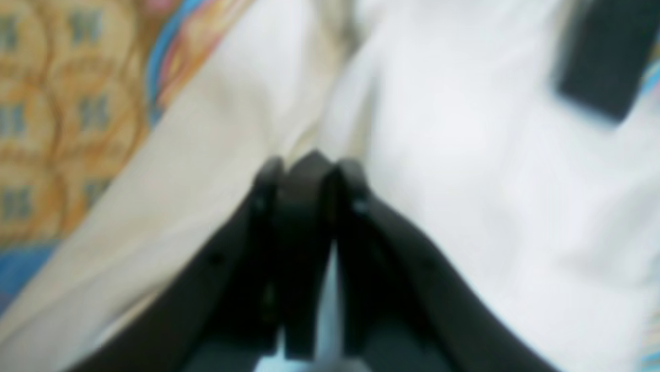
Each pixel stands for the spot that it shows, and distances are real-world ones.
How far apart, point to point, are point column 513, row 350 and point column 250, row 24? 14.8 centimeters.
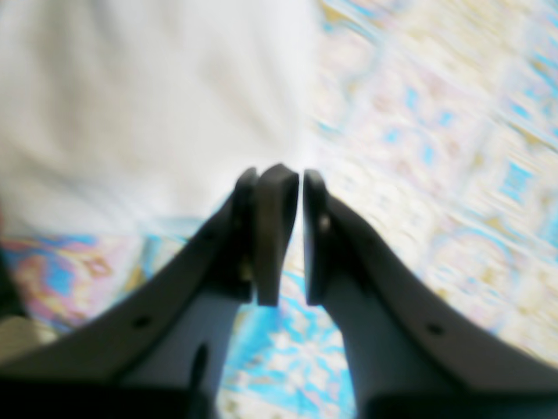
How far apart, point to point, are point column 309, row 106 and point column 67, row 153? 15.3 centimeters.
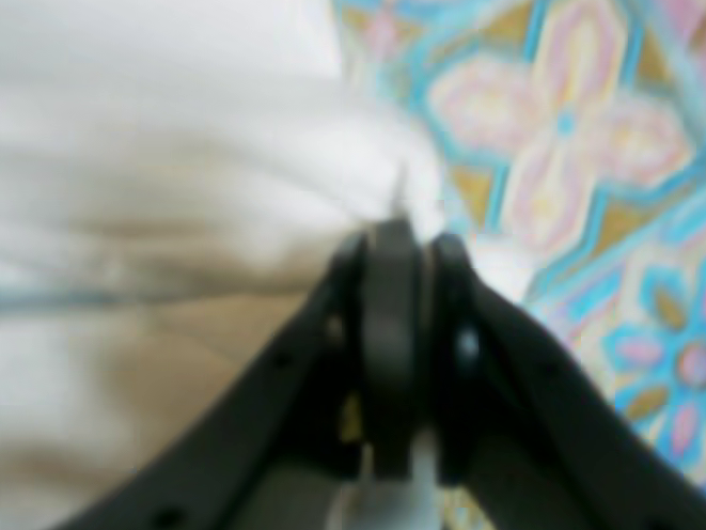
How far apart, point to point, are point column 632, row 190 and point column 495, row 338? 11.8 centimeters.
